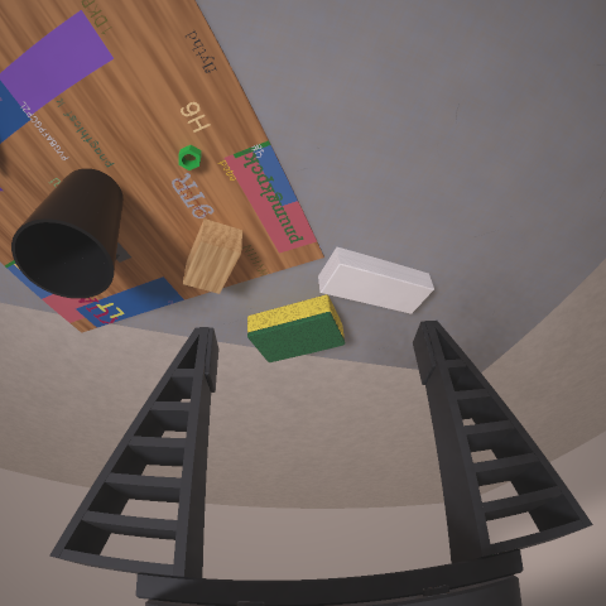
remaining gripper advance to the block seen at (374, 280)?
a. 70.7 cm b. 18.9 cm c. 36.6 cm
b. 18.9 cm
which one closer to gripper, the cup or the nut?
a. the cup b. the nut
b. the nut
The gripper needs to line up with the block seen at (374, 280); what side-to-side move does that take?
a. 8.2 cm to the right b. 8.2 cm to the left
a. 8.2 cm to the right
how far is the sponge seen at (296, 330) in front of gripper along the direction its pointing
a. 10.4 cm b. 18.3 cm
b. 18.3 cm
The block seen at (212, 256) sideways from the fingers: how far?
a. 6.3 cm to the left b. 6.3 cm to the right
a. 6.3 cm to the left
